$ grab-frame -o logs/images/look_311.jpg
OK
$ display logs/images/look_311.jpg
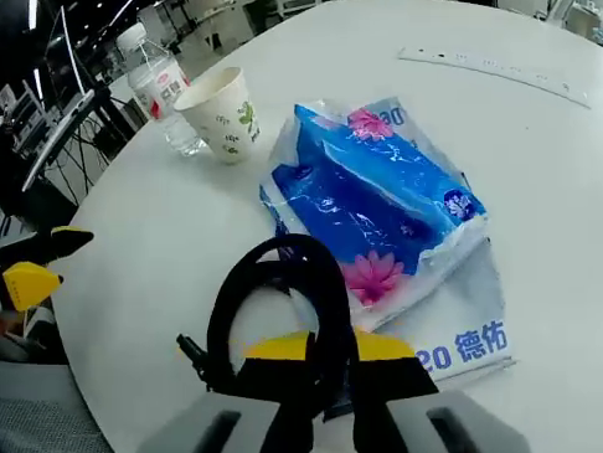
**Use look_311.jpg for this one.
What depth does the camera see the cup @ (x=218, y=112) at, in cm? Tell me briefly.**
Measured from the camera, the cup @ (x=218, y=112) is 19.9 centimeters away.

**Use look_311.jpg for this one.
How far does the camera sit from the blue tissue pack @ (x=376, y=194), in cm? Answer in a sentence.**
Looking through the camera, the blue tissue pack @ (x=376, y=194) is about 12.1 centimeters away.

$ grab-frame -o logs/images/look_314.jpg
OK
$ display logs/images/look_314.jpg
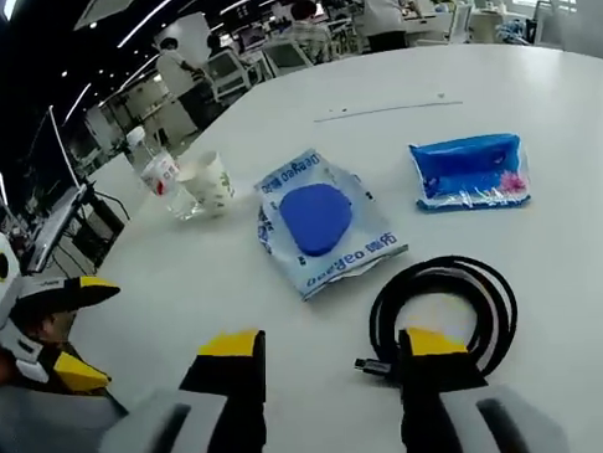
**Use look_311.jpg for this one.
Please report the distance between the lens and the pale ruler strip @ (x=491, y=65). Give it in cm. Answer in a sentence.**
The z-distance from the camera to the pale ruler strip @ (x=491, y=65) is 23.7 centimeters.

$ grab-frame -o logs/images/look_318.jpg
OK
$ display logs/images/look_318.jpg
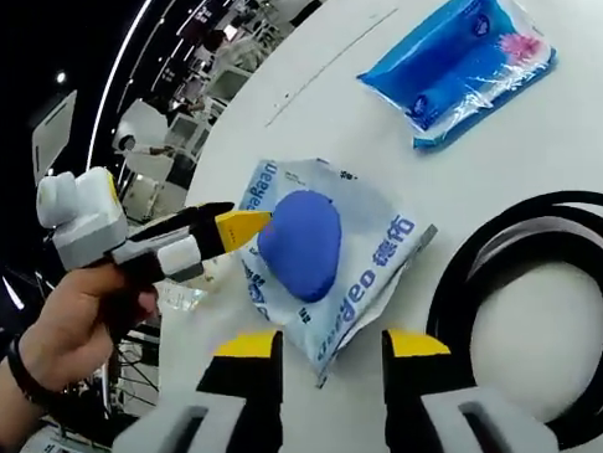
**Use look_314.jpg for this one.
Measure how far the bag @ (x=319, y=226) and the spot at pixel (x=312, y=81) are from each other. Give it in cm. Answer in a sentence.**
The Euclidean distance from the bag @ (x=319, y=226) to the spot at pixel (x=312, y=81) measures 67.1 centimeters.

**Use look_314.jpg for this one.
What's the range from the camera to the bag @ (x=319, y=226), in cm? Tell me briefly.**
From the lens, the bag @ (x=319, y=226) is about 27.6 centimeters away.

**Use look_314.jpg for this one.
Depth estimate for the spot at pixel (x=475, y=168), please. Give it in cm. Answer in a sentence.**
The spot at pixel (x=475, y=168) has a depth from the camera of 23.0 centimeters.

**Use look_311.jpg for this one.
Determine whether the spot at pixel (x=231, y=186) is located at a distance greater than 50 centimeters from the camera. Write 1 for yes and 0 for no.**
0

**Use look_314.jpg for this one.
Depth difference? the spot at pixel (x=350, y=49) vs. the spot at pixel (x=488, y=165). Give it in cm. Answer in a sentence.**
From the viewpoint, the spot at pixel (x=350, y=49) is farther than the spot at pixel (x=488, y=165) by approximately 218.3 centimeters.

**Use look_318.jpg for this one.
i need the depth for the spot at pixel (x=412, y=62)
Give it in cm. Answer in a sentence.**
The spot at pixel (x=412, y=62) has a depth from the camera of 13.9 centimeters.

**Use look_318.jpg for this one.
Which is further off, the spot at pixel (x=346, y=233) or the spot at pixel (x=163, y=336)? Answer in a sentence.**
Looking at the spot at pixel (x=346, y=233) and the spot at pixel (x=163, y=336), the one further back is the spot at pixel (x=163, y=336).

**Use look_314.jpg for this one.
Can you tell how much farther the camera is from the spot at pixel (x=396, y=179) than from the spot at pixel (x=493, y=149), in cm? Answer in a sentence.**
The spot at pixel (x=396, y=179) is farther from the camera than the spot at pixel (x=493, y=149) by 8.1 centimeters.

